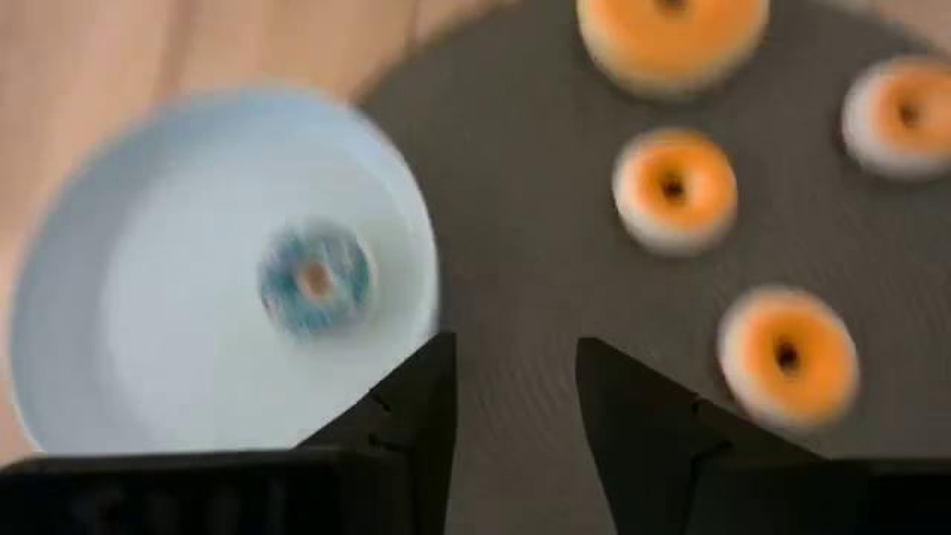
**Ranking the objects by how close they appear to the image's bottom edge, closest first, does the large donut at 896,112 rank above the blue-iced donut at 315,275? Format: JSON**
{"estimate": "no"}

**Which is nearer to bumping into the bottom border of the picture: the blue-iced donut at 315,275 or the large donut at 896,112? Format: JSON**
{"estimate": "the blue-iced donut"}

**Would a hand coming straight in from the left edge of the frame pass the large donut at 896,112's horizontal position before reaching the blue-iced donut at 315,275's? Format: JSON**
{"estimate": "no"}

**If x runs from the photo's left edge rightward, is the large donut at 896,112's x minus the blue-iced donut at 315,275's x negative? Format: JSON**
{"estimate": "no"}

